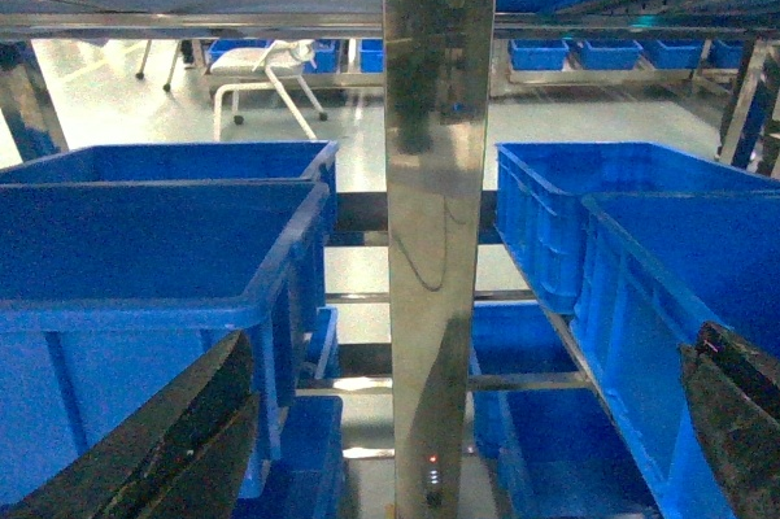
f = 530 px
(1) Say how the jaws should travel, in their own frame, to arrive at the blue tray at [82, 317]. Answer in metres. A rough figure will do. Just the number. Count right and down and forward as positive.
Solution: (-0.22, 0.14, 0.17)
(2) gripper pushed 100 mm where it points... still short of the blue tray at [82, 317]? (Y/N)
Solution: Y
